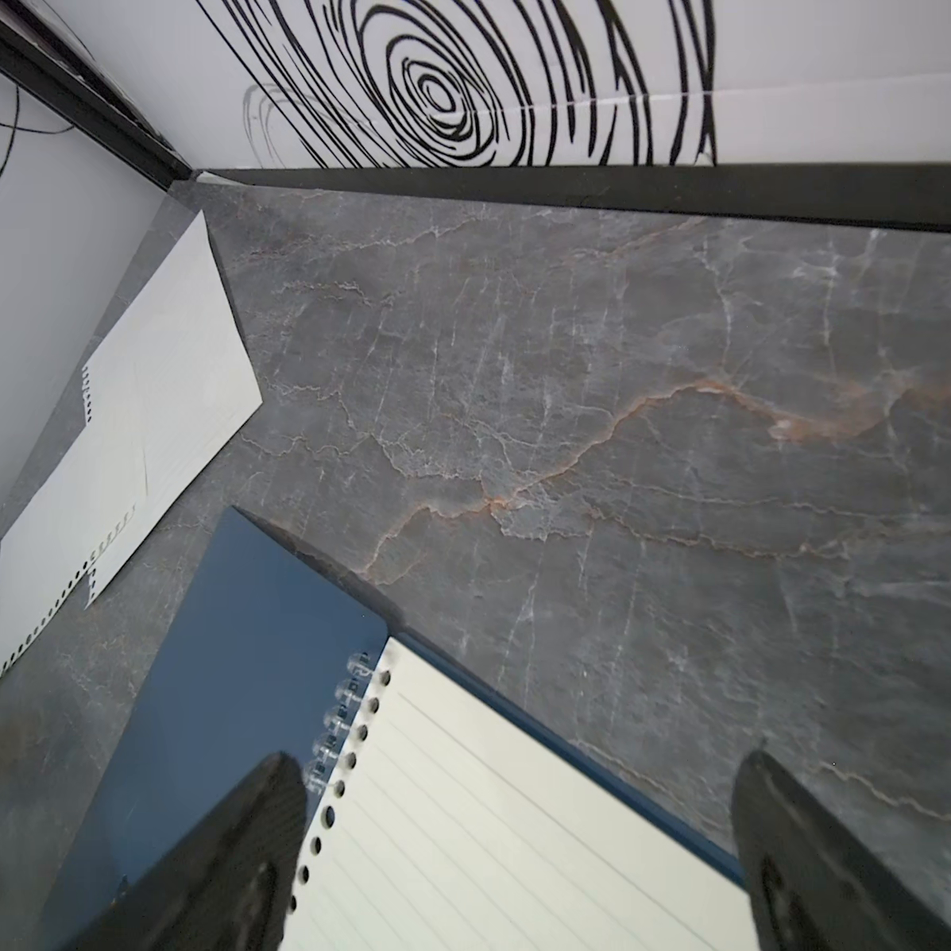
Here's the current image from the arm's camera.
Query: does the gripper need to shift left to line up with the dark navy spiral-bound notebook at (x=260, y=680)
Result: Yes
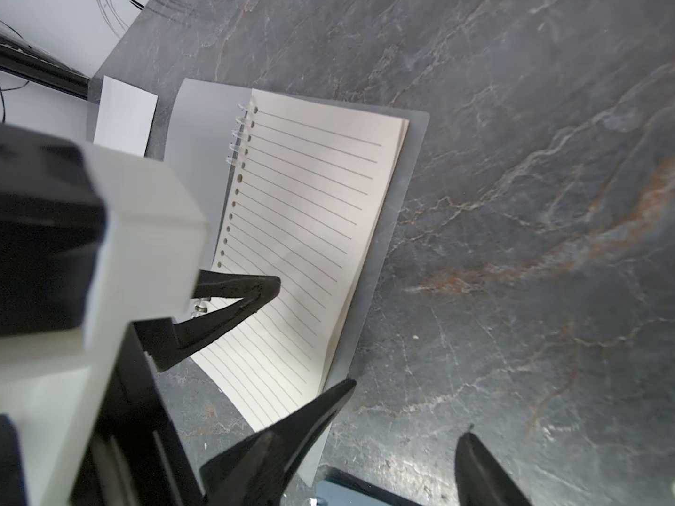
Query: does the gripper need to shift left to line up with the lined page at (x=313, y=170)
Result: Yes
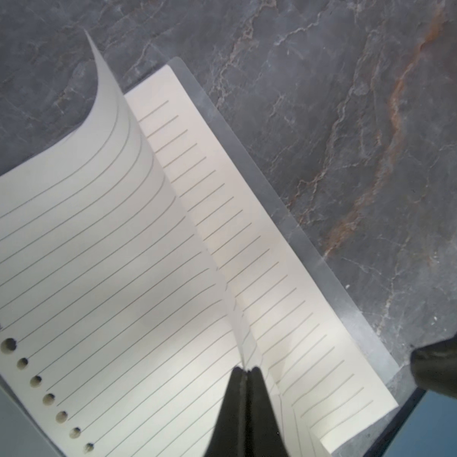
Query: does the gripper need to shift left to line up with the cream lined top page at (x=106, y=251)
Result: Yes
